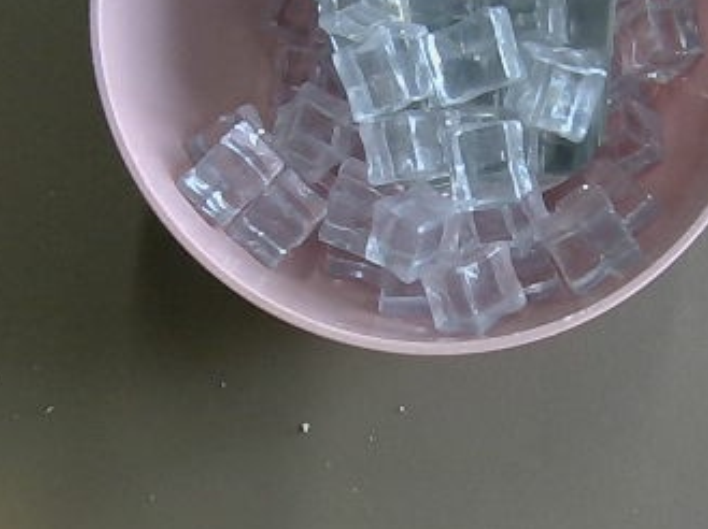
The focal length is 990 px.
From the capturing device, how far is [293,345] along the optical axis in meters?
0.382

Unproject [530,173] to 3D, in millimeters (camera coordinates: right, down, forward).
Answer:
(53, -28, 302)

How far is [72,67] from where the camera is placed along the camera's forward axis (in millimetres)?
400

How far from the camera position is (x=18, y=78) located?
401 mm

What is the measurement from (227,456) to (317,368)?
4.8 centimetres

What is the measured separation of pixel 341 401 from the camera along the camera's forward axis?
37.8 cm

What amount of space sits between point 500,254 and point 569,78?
55mm

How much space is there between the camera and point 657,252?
286 mm

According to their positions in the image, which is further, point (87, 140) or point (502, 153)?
point (87, 140)

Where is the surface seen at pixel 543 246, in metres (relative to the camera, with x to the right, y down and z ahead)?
(0.059, -0.006, 0.308)

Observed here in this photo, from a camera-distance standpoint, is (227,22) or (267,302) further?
(227,22)

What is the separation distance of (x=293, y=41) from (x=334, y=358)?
117mm

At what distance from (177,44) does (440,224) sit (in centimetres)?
11.1

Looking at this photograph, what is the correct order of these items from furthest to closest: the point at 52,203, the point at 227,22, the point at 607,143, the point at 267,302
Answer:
the point at 52,203, the point at 227,22, the point at 607,143, the point at 267,302

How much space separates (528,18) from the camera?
30.0 cm

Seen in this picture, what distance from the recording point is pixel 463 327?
30.0 centimetres

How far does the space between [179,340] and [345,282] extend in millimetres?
78

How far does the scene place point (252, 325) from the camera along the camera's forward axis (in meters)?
0.384

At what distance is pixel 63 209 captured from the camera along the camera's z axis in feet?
1.293

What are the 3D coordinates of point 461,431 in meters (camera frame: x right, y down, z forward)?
(0.041, 0.063, 0.374)

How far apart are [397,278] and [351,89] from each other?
6.0cm

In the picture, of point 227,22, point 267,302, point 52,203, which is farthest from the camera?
point 52,203

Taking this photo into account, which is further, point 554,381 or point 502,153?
point 554,381
